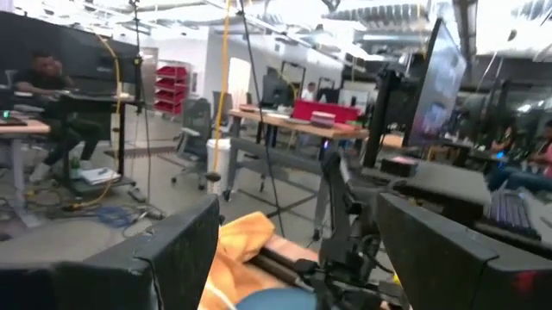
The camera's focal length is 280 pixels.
How far is the spot at pixel x=394, y=53 from where the picture was taken in m?
=> About 4.79 m.
Between the spot at pixel x=260, y=234 and the spot at pixel x=133, y=208, how much farther out is the latter in m?
=> About 1.76 m.
Depth to the spot at pixel x=397, y=118, please. (in m)
=> About 1.15 m.
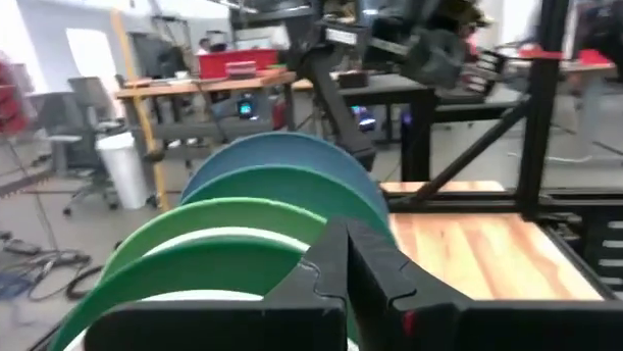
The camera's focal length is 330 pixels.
How far is the spot at pixel x=110, y=178 from where the picture was taken in m?
=> About 2.83 m.
Depth to the spot at pixel x=542, y=248, please. (in m)
=> About 0.58 m.
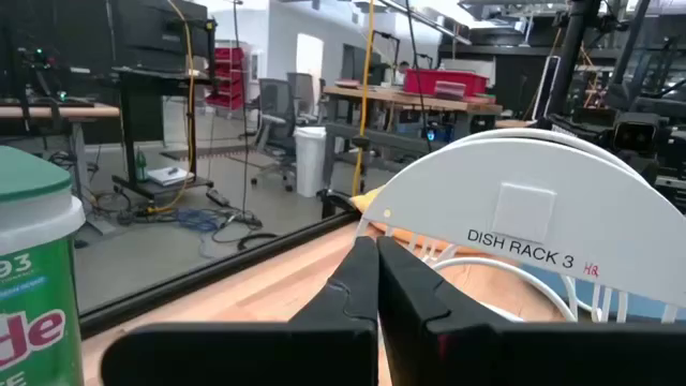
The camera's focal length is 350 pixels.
How far is the spot at pixel x=279, y=189 from where the picture was taken in m?
=> About 3.38 m.
Depth to the spot at pixel x=561, y=119, please. (in m)
=> About 0.78 m.
